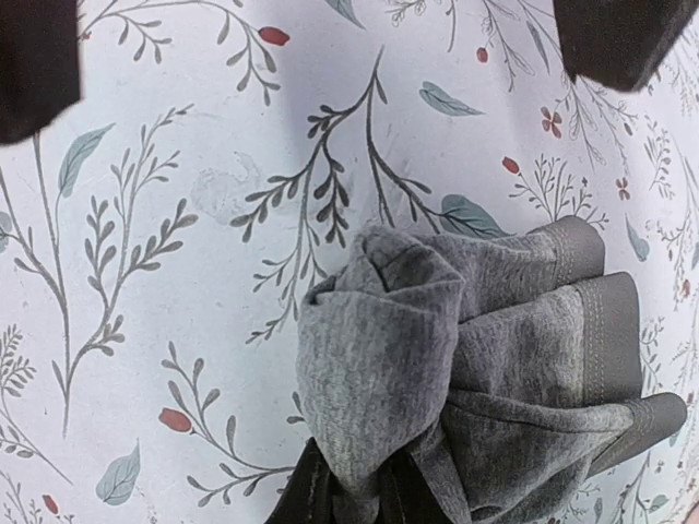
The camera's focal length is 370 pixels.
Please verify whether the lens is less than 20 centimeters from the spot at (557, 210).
yep
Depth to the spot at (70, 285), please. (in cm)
about 9.4 centimeters
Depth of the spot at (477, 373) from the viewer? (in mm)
about 94 millimeters
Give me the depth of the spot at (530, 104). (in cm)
about 13.7 centimeters
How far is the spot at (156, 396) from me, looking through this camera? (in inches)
about 3.9 inches
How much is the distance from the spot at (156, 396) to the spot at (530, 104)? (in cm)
about 17.9 centimeters
